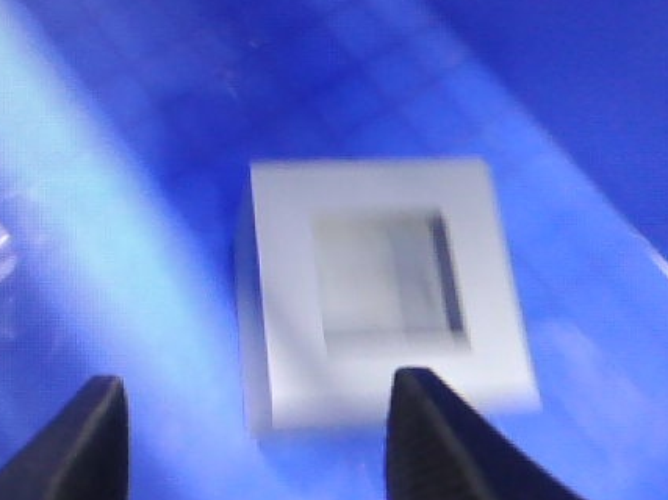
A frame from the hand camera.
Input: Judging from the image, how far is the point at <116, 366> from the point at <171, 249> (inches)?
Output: 2.3 inches.
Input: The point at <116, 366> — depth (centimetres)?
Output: 32.2 centimetres.
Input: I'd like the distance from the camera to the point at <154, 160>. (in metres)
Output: 0.361 metres.
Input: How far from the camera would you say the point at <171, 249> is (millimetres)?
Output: 346 millimetres.
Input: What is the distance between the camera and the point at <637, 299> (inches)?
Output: 15.2 inches.
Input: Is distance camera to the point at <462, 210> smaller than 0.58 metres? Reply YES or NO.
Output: YES.
